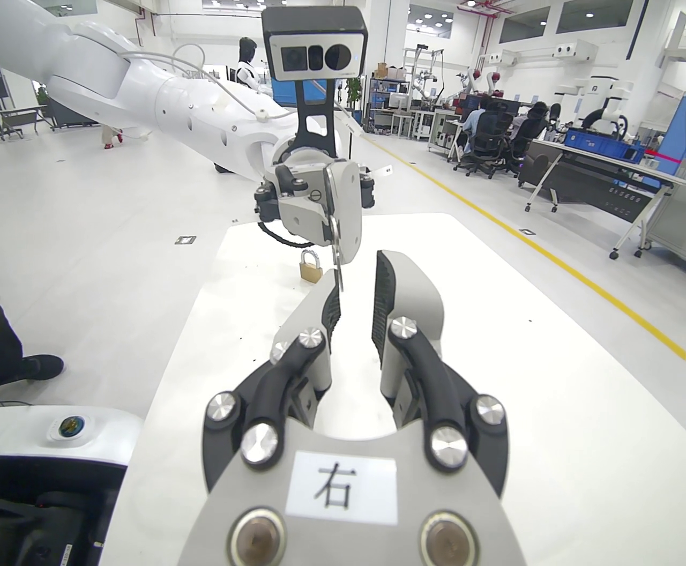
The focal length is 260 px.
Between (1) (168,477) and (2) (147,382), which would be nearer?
(1) (168,477)

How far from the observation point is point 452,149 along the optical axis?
470.4 centimetres

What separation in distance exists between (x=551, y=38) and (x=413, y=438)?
8.019 metres

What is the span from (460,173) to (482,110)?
1.089 meters

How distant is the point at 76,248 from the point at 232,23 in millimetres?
6565

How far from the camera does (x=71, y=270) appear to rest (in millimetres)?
1440

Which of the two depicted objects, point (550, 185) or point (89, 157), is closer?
point (550, 185)

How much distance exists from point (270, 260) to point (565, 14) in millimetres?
7973

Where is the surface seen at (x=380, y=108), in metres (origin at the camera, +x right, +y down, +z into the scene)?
(0.841, -3.639, 5.676)

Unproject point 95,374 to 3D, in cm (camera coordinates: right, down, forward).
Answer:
(-97.9, 42.1, 91.8)

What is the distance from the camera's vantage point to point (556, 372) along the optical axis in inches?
12.17

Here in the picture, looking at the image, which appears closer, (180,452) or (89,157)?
(180,452)

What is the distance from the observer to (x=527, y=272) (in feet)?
6.054

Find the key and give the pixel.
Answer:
(335, 259)

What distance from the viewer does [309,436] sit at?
0.208ft

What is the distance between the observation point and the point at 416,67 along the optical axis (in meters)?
5.638

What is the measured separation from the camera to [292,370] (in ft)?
0.256

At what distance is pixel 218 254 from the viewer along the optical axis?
0.531m
